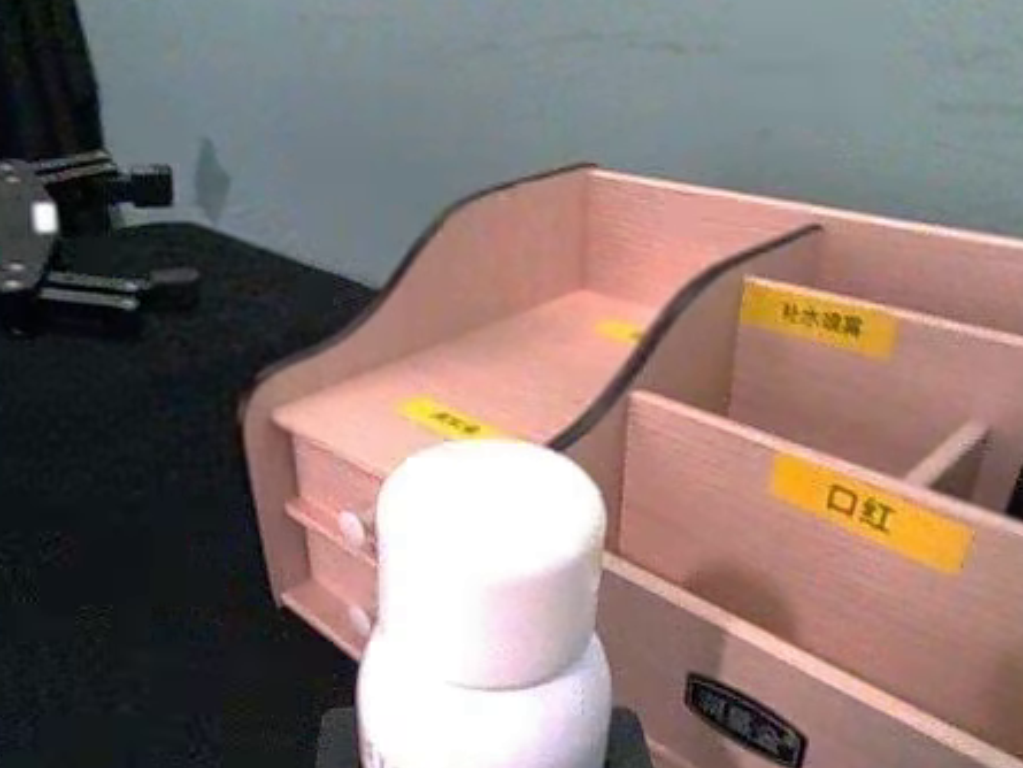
Between the rounded cap at (493, 527) and the white bottle at (481, 681), how far is it? -> 23 mm.
Width across the rounded cap, please. -> 30 mm.
